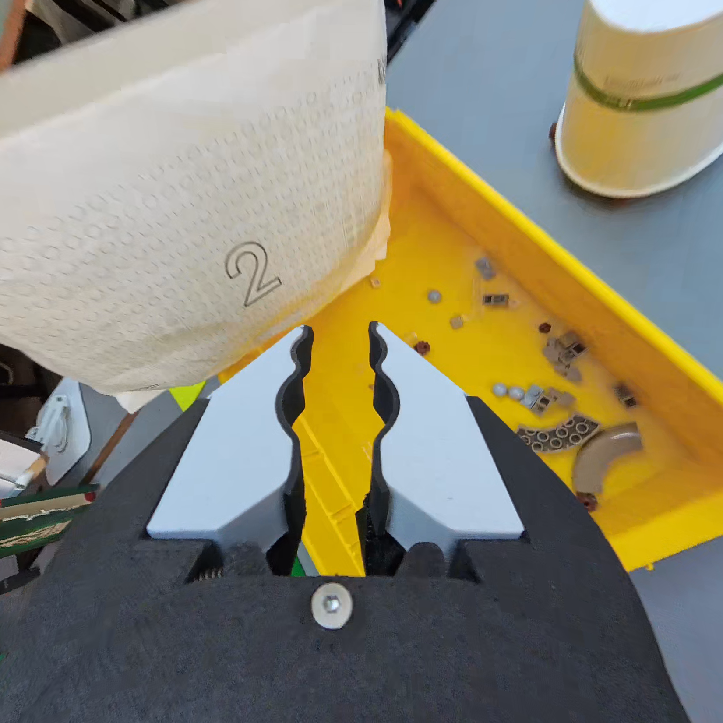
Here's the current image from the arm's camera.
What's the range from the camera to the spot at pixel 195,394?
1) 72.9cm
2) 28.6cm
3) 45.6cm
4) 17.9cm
3

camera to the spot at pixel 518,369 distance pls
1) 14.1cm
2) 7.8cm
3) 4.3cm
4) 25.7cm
4

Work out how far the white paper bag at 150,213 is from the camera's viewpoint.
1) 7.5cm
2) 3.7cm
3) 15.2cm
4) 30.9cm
3

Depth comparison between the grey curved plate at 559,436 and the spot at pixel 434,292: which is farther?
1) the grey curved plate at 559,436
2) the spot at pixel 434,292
2

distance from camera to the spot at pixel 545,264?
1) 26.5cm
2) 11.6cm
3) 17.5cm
3

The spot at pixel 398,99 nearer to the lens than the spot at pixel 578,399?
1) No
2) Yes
1

